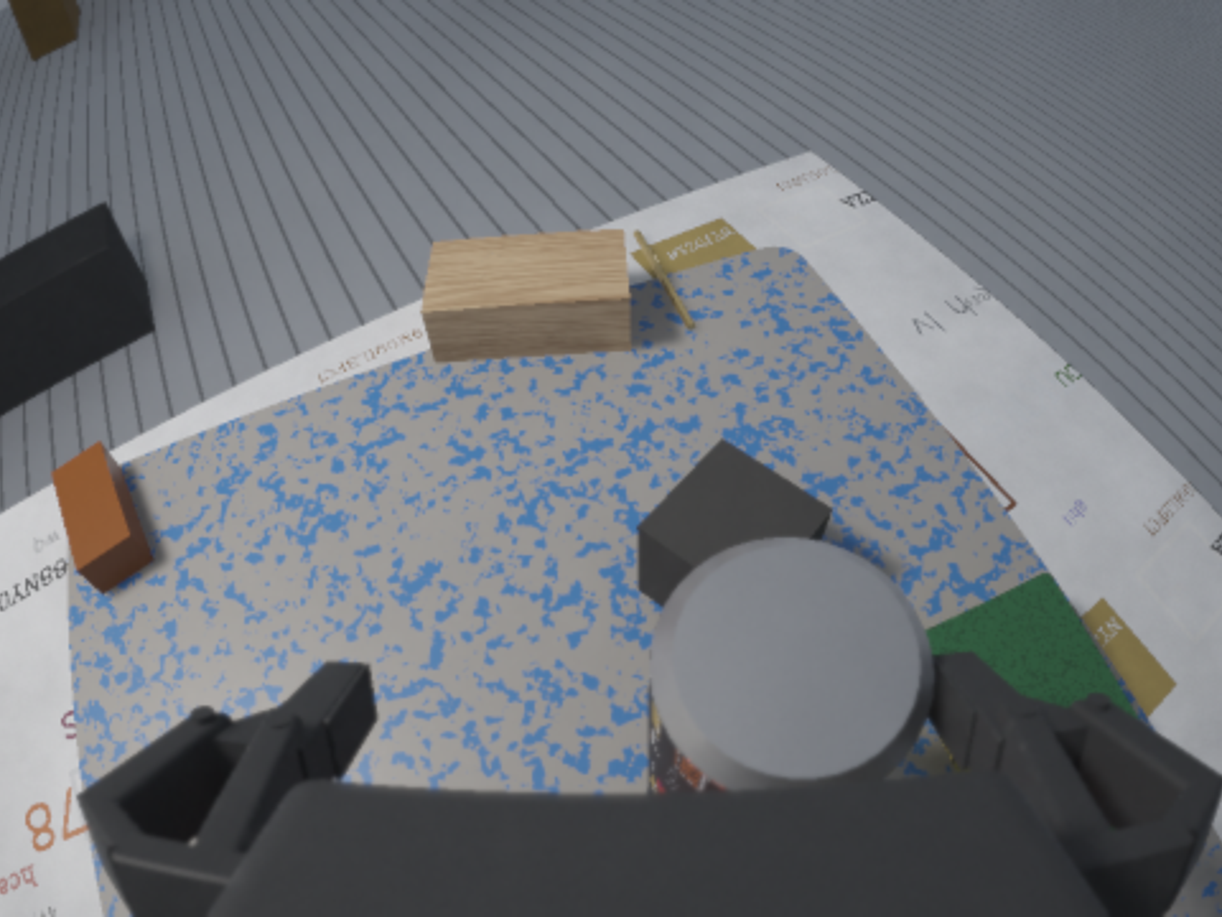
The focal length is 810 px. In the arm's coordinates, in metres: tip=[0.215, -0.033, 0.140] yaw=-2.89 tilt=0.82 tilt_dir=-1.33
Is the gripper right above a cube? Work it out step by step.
Cube: at (721, 518)
Where the gripper would land if lowered vertically: (648, 807)
Offset right in the image ≈ 0.025 m
Offset up in the image ≈ 0.084 m
Image right, in the arm's axes = (cos(yaw), sin(yaw)) = (cos(-2.89), sin(-2.89)) = (-0.969, -0.249)
Image up, in the arm's axes = (-sin(yaw), cos(yaw)) = (0.249, -0.969)
Move = offset right × image right + offset up × image up = 0.025 × (-0.969, -0.249) + 0.084 × (0.249, -0.969) = (-0.003, -0.088) m
Goal = tip + move = (0.215, -0.033) + (-0.003, -0.088) = (0.212, -0.121) m
Distance to move = √((-0.003)² + (-0.088)²) = 0.088 m
Lined up (within 0.02 m)? 0.088 ≥ 0.02, so no
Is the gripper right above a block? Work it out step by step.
Block: at (528, 296)
Where the gripper would land if lowered vertically: (648, 807)
Offset right in the image ≈ -0.048 m
Offset up in the image ≈ 0.202 m
Image right, in the arm's axes = (cos(yaw), sin(yaw)) = (cos(-2.89), sin(-2.89)) = (-0.969, -0.249)
Image up, in the arm's axes = (-sin(yaw), cos(yaw)) = (0.249, -0.969)
Move = offset right × image right + offset up × image up = -0.048 × (-0.969, -0.249) + 0.202 × (0.249, -0.969) = (0.097, -0.184) m
Goal = tip + move = (0.215, -0.033) + (0.097, -0.184) = (0.312, -0.217) m
Distance to move = √(0.097² + (-0.184)²) = 0.208 m
Lined up (within 0.02 m)? 0.208 ≥ 0.02, so no
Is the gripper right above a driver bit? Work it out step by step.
Driver bit: at (665, 281)
Where the gripper would land if lowered vertically: (648, 807)
Offset right in the image ≈ 0.012 m
Offset up in the image ≈ 0.243 m
Image right, in the arm's axes = (cos(yaw), sin(yaw)) = (cos(-2.89), sin(-2.89)) = (-0.969, -0.249)
Image up, in the arm's axes = (-sin(yaw), cos(yaw)) = (0.249, -0.969)
Move = offset right × image right + offset up × image up = 0.012 × (-0.969, -0.249) + 0.243 × (0.249, -0.969) = (0.049, -0.238) m
Goal = tip + move = (0.215, -0.033) + (0.049, -0.238) = (0.264, -0.271) m
Distance to move = √(0.049² + (-0.238)²) = 0.243 m
Lined up (within 0.02 m)? 0.243 ≥ 0.02, so no
